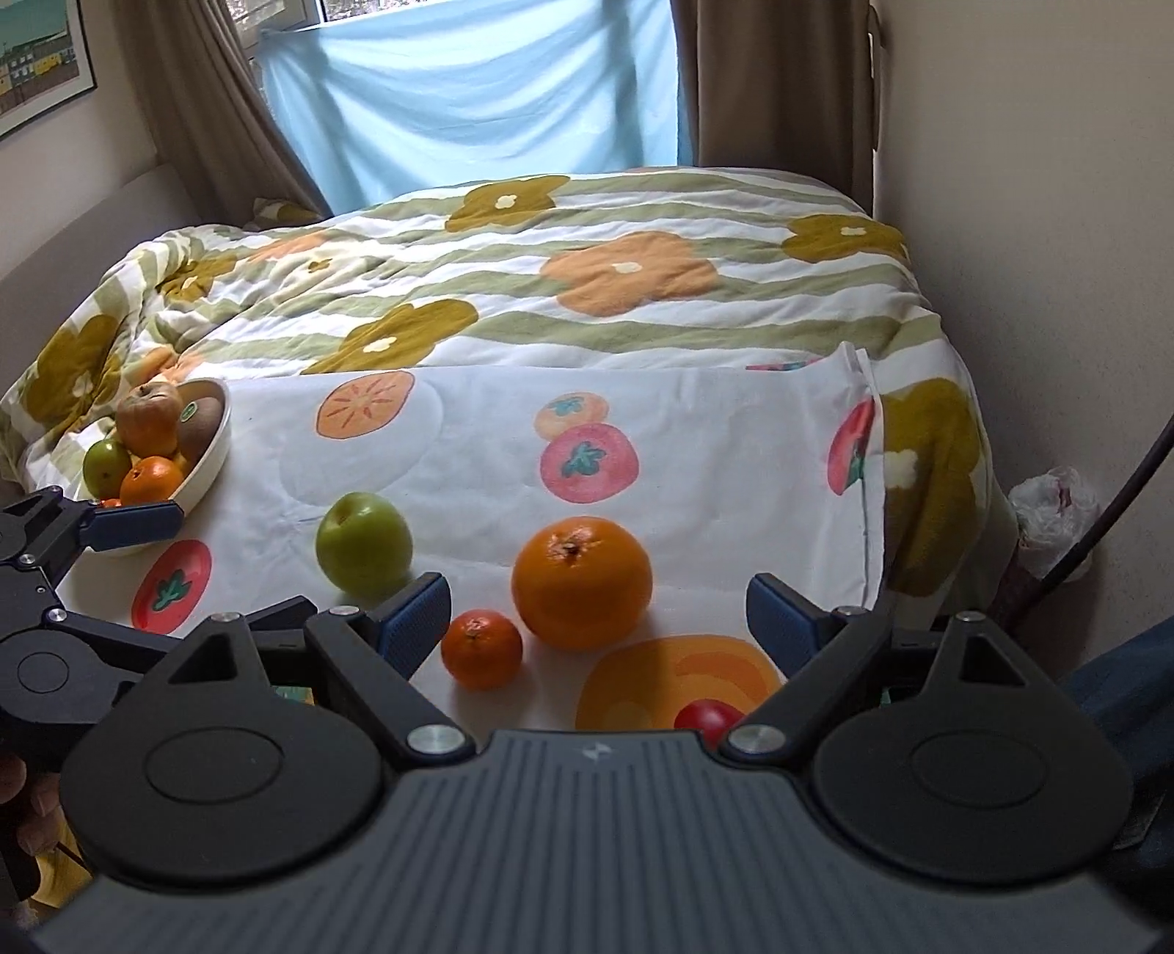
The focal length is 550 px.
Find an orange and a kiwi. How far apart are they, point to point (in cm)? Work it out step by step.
Orange: pixel (580, 581), depth: about 21.7 cm
Kiwi: pixel (197, 425), depth: about 34.8 cm
Offset across the image: about 31.4 cm
Depth offset = 34.8 - 21.7 = 13.1 cm
Distance = sqrt(offset across the image^2 + depth offset^2) = sqrt(31.4^2 + 13.1^2) = 34.0 cm
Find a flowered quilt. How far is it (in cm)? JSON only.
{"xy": [646, 266], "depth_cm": 85.8}
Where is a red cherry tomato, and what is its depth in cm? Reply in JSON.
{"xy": [711, 717], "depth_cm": 19.1}
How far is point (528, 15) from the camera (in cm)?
115.6
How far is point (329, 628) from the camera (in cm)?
8.3
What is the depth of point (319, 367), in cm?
80.3
